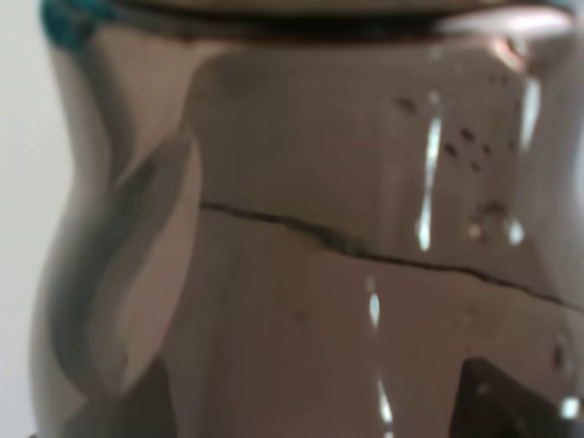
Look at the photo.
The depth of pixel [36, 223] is 251 mm.
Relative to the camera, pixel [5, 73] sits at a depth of 221 mm.
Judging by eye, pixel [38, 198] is 250 mm from the camera.
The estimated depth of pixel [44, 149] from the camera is 247 mm.
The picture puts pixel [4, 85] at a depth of 222 mm.
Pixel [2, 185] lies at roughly 233 mm from the camera.
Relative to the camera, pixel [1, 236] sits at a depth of 238 mm.
